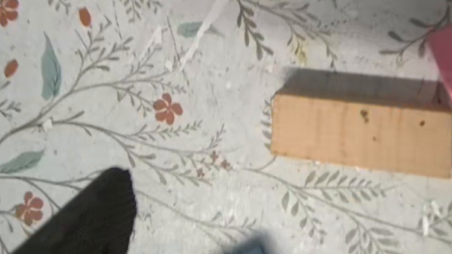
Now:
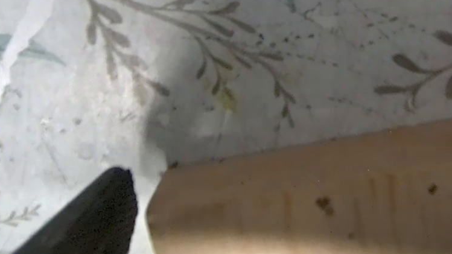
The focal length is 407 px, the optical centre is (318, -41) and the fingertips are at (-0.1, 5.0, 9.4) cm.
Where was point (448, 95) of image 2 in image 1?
[420, 56]
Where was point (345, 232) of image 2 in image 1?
[371, 135]
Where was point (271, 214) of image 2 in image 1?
[335, 113]
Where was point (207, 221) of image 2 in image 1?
[302, 108]
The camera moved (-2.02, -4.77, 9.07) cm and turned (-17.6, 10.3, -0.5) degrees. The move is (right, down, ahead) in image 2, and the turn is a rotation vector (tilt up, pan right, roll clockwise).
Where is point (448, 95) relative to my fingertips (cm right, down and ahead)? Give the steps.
Same point in image 1: (420, 56)
Lens distortion: small
Corrected for the turn = (420, 56) rotated by (17.6, -10.3, 0.5) degrees = (342, -72)
Parallax in y = -72 − 95 = -167 px
Pixels from centre = -72 − (-41) = -31 px
Depth = (focal length × move down − pixels from centre × move ahead) / parallax = (407 × (-4.77) − (-31) × 9.07) / (-167) = (-1941.39 − (-281.17)) / (-167) = -1660.22 / (-167) = 9.9 cm
Right of the camera ≈ 3.2 cm
Down from the camera ≈ 3.1 cm
Offset = (right, down, depth) − fingertips = (3.2, 3.1, 9.9) − (-0.1, 5.0, 9.4) = (3.3, -1.9, 0.5) cm
Between the fingers? maybe
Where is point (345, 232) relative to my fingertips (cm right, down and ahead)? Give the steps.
Same point in image 1: (371, 135)
Lens distortion: small
Corrected for the turn = (371, 135) rotated by (17.6, -10.3, 0.5) degrees = (295, -1)
Parallax in y = -1 − 232 = -233 px
Pixels from centre = -1 − (-41) = 40 px
Depth = (focal length × move down − pixels from centre × move ahead) / parallax = (407 × (-4.77) − 40 × 9.07) / (-233) = (-1941.39 − 362.8) / (-233) = -2304.19 / (-233) = 9.9 cm
Right of the camera ≈ 0.7 cm
Down from the camera ≈ 6.2 cm
Offset = (right, down, depth) − fingertips = (0.7, 6.2, 9.9) − (-0.1, 5.0, 9.4) = (0.8, 1.2, 0.5) cm
Between the fingers? maybe
